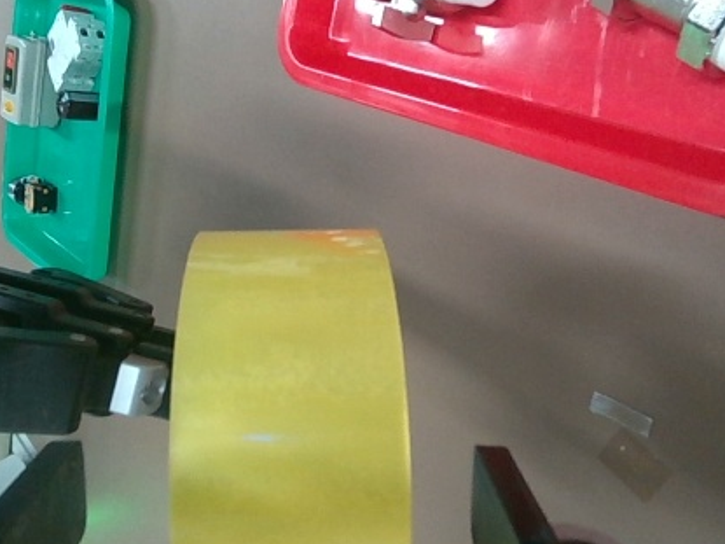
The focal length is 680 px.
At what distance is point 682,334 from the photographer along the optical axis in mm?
325

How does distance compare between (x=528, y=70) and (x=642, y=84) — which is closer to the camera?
(x=642, y=84)

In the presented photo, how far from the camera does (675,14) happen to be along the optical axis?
0.268 metres

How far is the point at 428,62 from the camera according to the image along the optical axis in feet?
1.326

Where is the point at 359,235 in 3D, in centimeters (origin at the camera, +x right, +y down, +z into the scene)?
(-0.1, -1.1, 19.9)

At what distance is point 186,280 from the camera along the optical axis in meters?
0.178

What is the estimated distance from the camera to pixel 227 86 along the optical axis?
547 mm

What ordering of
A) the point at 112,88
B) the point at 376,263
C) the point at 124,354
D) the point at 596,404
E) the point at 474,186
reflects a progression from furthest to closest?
1. the point at 112,88
2. the point at 474,186
3. the point at 596,404
4. the point at 124,354
5. the point at 376,263

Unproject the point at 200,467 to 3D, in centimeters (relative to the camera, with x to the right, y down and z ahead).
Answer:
(-3.7, 4.4, 15.4)

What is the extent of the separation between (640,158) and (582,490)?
0.178 metres

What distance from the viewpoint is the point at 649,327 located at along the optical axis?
0.335 metres

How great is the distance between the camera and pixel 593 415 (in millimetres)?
360

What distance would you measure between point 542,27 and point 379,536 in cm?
28.6

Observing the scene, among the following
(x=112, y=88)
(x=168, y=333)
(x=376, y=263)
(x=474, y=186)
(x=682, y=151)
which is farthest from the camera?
(x=112, y=88)

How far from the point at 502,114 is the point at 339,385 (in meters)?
0.236

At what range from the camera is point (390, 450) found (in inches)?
6.20

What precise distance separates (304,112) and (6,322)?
309 mm

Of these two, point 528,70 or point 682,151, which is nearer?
point 682,151

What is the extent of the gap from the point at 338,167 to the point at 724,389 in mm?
268

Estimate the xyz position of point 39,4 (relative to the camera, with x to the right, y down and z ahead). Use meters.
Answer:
(-0.384, -0.317, 0.758)

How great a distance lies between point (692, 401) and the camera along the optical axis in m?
0.326

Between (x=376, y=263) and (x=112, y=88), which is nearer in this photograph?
(x=376, y=263)

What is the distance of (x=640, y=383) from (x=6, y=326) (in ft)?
0.929
